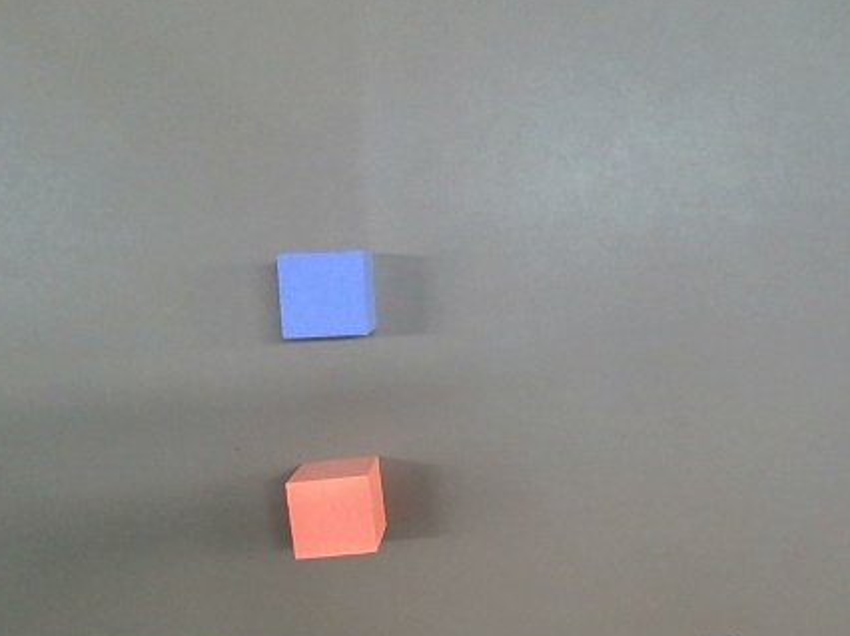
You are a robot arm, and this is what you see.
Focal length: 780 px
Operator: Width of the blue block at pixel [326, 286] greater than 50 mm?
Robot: Yes
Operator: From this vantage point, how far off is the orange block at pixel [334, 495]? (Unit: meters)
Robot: Roughly 0.576 m from the viewpoint.
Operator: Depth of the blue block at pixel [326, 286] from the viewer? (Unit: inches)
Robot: Its depth is about 21.8 in.
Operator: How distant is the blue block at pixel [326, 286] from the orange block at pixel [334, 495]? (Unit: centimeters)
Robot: Just about 15.6 cm.
